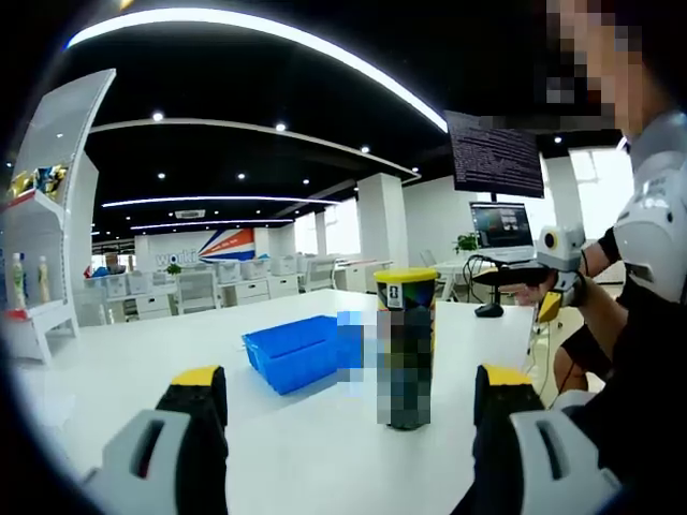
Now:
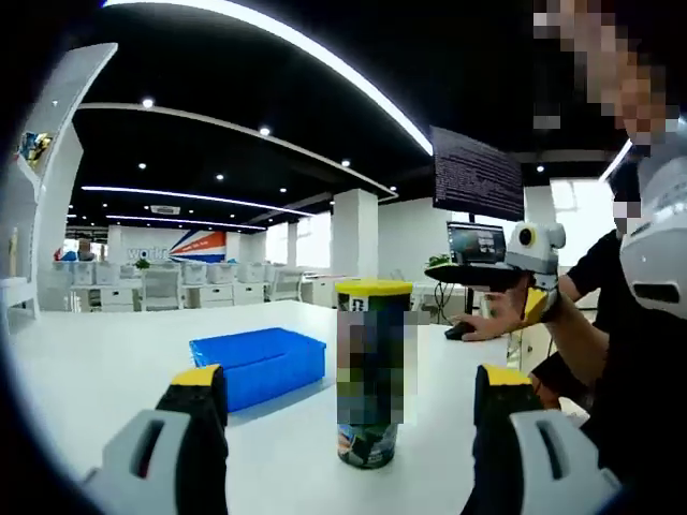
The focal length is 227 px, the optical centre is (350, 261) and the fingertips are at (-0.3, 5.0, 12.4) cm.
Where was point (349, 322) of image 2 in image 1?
[386, 306]
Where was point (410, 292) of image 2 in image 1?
[436, 276]
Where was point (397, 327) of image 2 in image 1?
[426, 307]
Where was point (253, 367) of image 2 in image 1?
[294, 355]
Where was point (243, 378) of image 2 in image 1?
[285, 366]
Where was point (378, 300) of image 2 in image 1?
[409, 286]
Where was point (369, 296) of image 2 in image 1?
[402, 283]
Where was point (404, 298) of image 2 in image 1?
[430, 283]
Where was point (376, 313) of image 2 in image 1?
[404, 300]
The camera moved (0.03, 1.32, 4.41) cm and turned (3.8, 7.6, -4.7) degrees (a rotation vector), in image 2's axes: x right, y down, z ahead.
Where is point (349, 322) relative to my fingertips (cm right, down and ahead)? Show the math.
Match in image 1: (386, 306)
Lens distortion: small
Corrected for the turn = (386, 306) rotated by (-3.8, -7.6, 4.7) degrees = (352, 323)
Disparity in x = 352 - 349 = 3 px, too small to triangulate
Depth by eye ~ 16.4 cm
Right of the camera = (x - centre x) * depth / focal length = (349 - 350) * 16.4 / 227 = -0.1 cm
Down from the camera = (y - centre y) * depth / focal length = (322 - 261) * 16.4 / 227 = 4.4 cm
From the fingertips = (right, down, depth) - fingertips = (-0.1, 4.4, 16.4) - (-0.3, 5.0, 12.4) = (0.2, -0.6, 4.0) cm
Would closing now pinch that exact spot? no
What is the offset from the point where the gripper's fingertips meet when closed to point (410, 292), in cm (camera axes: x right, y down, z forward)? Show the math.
Match in image 1: (436, 276)
Lens distortion: too large to triangulate
Depth by eye ~ 17.5 cm
Right of the camera ~ 4.8 cm
Down from the camera ~ 2.5 cm
From the fingertips = (right, down, depth) - fingertips = (4.8, 2.5, 17.5) - (-0.3, 5.0, 12.4) = (5.1, -2.5, 5.1) cm
Would closing now pinch that exact spot? no
